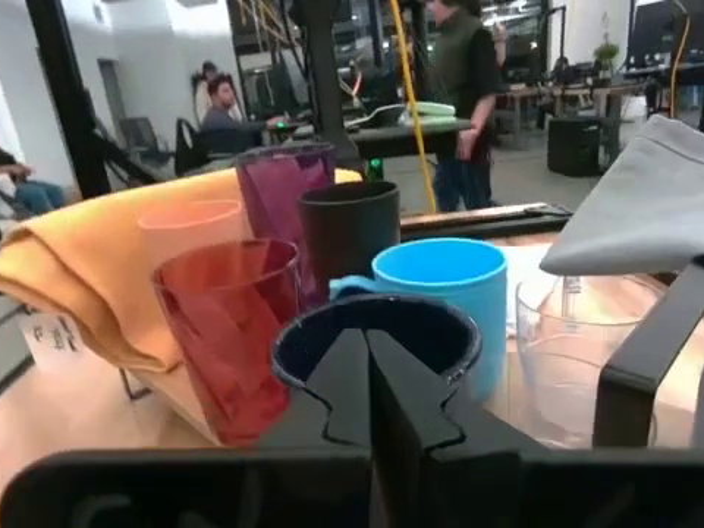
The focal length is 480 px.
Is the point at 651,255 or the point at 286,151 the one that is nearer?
the point at 651,255

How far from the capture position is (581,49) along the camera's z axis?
5003 mm

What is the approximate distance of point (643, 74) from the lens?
4.438 metres

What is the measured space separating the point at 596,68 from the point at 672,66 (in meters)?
0.868

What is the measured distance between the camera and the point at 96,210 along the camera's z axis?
0.375 meters

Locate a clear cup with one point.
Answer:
[565,352]

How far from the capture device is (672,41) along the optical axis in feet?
13.905

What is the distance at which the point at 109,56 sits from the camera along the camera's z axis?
4701 millimetres

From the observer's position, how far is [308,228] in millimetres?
344

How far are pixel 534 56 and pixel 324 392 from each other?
5.898m

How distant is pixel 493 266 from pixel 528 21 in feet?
18.639

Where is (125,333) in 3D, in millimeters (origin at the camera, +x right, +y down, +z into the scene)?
(-190, 58, 384)

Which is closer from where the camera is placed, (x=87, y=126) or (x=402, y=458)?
(x=402, y=458)

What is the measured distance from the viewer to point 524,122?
5706mm

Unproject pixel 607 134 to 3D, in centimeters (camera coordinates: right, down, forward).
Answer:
(248.9, -126.7, 475.0)

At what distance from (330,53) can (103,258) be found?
44.2 centimetres

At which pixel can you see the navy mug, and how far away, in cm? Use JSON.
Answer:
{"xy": [436, 335], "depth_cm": 22.3}

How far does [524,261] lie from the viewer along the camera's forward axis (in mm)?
646

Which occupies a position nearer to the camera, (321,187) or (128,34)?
(321,187)
